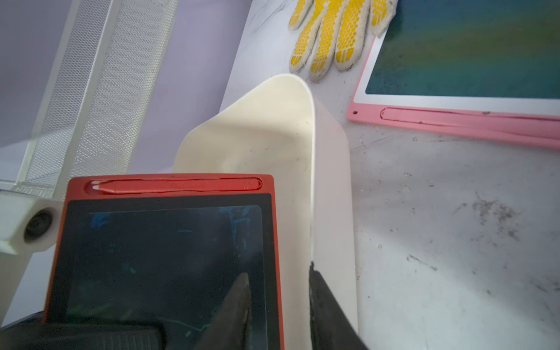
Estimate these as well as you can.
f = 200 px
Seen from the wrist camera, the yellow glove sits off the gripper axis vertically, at 13.5 cm up.
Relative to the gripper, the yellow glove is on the right.
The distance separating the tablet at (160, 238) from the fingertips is 9.2 cm.
